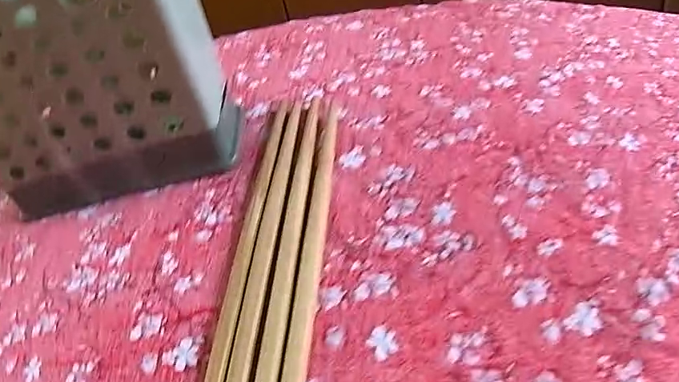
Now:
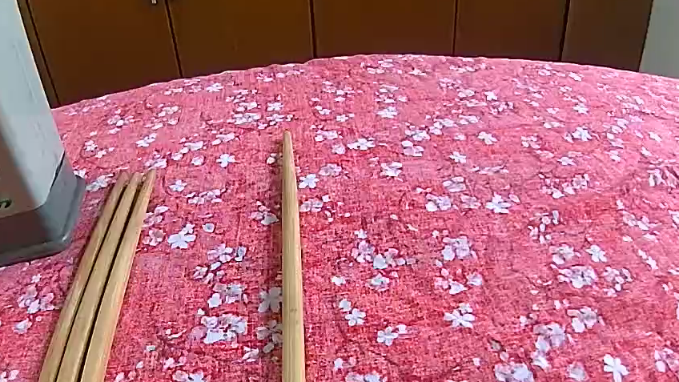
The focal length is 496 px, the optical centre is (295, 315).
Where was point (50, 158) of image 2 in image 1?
[216, 85]
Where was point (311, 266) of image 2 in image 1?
[475, 186]
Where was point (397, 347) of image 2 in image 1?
[556, 258]
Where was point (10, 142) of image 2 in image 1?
[185, 66]
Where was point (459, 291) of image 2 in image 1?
[602, 214]
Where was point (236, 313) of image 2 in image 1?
[413, 224]
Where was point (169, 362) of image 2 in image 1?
[355, 264]
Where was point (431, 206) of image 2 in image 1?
[572, 140]
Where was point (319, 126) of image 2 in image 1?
[463, 63]
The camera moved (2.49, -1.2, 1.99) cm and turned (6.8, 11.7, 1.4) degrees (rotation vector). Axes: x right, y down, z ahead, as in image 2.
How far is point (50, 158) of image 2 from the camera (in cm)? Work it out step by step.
In image 1: (216, 85)
Lens distortion: too large to triangulate
Estimated depth ≈ 18.7 cm
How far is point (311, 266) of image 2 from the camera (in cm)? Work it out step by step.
In image 1: (475, 186)
Lens distortion: too large to triangulate
Estimated depth ≈ 17.3 cm
